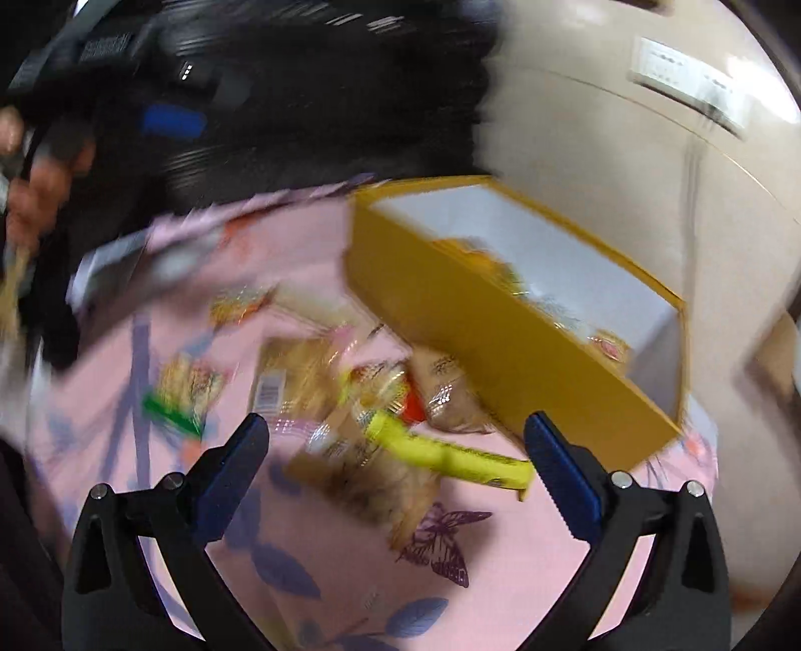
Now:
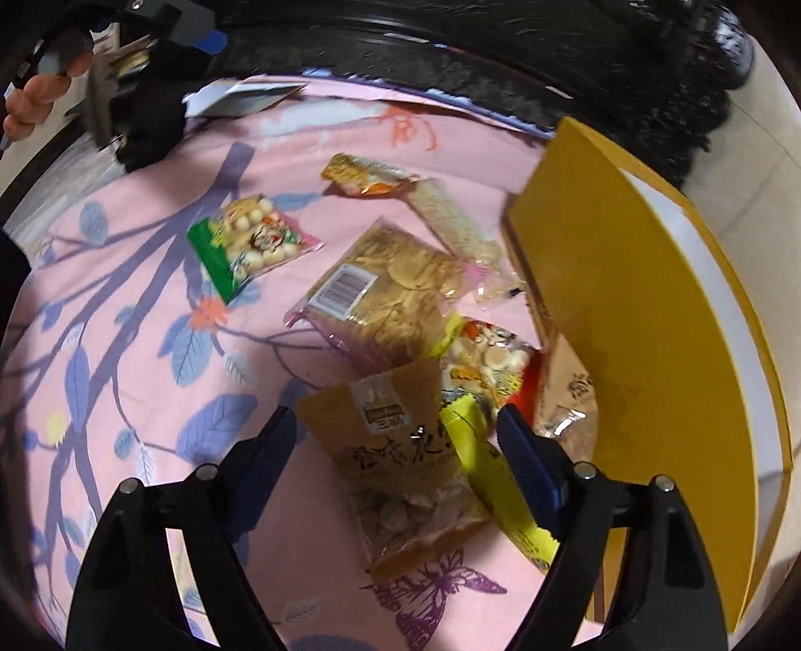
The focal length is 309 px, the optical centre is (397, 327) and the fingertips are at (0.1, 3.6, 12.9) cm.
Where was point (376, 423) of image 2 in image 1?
[331, 456]
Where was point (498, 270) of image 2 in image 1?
[357, 324]
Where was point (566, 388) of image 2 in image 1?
[434, 373]
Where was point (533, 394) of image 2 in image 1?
[415, 389]
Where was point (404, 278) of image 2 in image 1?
[300, 364]
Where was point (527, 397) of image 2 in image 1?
[414, 392]
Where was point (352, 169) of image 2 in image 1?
[226, 305]
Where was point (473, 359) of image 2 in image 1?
[369, 388]
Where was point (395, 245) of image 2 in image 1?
[283, 345]
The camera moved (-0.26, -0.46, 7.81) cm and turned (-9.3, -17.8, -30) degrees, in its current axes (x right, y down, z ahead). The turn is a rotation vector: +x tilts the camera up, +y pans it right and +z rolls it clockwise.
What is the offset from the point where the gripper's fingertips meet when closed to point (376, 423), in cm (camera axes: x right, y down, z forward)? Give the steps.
Same point in image 1: (331, 456)
Lens distortion: too large to triangulate
Depth by eye ≈ 12.1 cm
Right of the camera ≈ -0.9 cm
Down from the camera ≈ 3.9 cm
From the fingertips = (right, down, depth) - fingertips = (-0.9, 3.9, 12.1) - (0.1, 3.6, 12.9) = (-1.0, 0.3, -0.8) cm
Between the fingers? yes
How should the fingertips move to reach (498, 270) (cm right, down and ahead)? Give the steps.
Same point in image 1: (357, 324)
Lens distortion: too large to triangulate
Depth by eye ≈ 20.4 cm
Right of the camera ≈ 7.0 cm
Down from the camera ≈ -4.0 cm
From the fingertips = (right, down, depth) - fingertips = (7.0, -4.0, 20.4) - (0.1, 3.6, 12.9) = (6.9, -7.6, 7.5) cm
Between the fingers? no
